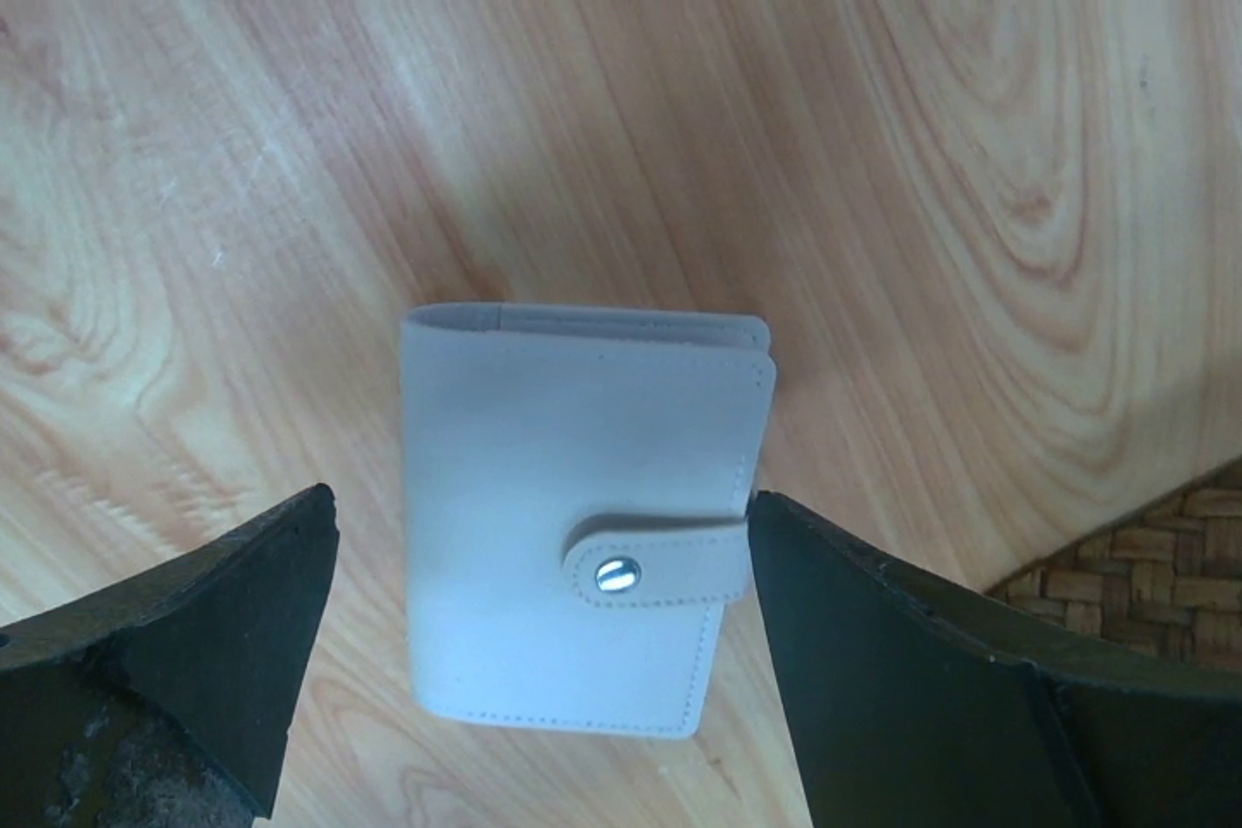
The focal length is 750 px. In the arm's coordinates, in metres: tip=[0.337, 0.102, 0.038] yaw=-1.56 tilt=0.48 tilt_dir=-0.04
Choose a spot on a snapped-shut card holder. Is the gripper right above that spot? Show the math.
Snapped-shut card holder: at (587, 409)
Spot straight below the gripper: (540, 487)
Gap right in the image ≈ 0.009 m
Gap up in the image ≈ 0.018 m
Image right, in the arm's axes = (cos(yaw), sin(yaw)) = (cos(-1.56), sin(-1.56)) = (0.011, -1.000)
Image up, in the arm's axes = (-sin(yaw), cos(yaw)) = (1.000, 0.011)
Move = gap right × image right + gap up × image up = 0.009 × (0.011, -1.000) + 0.018 × (1.000, 0.011) = (0.018, -0.009) m
New position = tip + move = (0.337, 0.102) + (0.018, -0.009) = (0.355, 0.093) m
Distance to move = √(0.018² + (-0.009)²) = 0.02012 m
Lined up (within 0.02 m)? 0.02012 ≥ 0.02, so no
